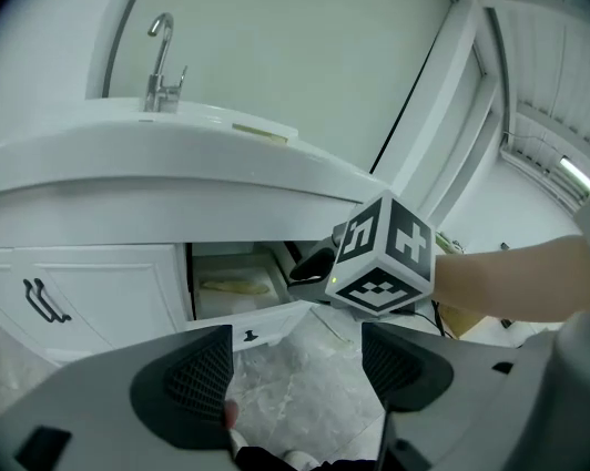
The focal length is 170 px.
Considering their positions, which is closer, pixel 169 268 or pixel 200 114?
pixel 169 268

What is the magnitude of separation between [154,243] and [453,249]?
1.97 meters

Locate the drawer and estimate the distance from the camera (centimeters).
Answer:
(267, 331), 40.3 centimeters

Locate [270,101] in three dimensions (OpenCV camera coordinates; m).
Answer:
(-0.110, -0.569, 0.606)

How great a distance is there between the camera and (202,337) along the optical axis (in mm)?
65

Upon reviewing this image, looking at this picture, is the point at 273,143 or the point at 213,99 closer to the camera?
the point at 273,143

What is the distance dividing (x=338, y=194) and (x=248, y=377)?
715mm

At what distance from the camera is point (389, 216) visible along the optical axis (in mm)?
110

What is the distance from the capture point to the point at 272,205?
22.1cm

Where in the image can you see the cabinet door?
(64, 290)

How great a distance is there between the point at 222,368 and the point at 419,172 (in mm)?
1844

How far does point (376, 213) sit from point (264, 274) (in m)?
0.48

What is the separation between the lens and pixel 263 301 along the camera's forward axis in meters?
0.47

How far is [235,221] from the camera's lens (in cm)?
21.3

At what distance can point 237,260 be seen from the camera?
520 millimetres

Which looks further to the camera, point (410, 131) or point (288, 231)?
point (410, 131)

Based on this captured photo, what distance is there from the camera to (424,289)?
0.319 feet

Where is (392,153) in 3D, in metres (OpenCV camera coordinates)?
(0.666, -0.579, 1.002)

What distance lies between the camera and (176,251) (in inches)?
8.02
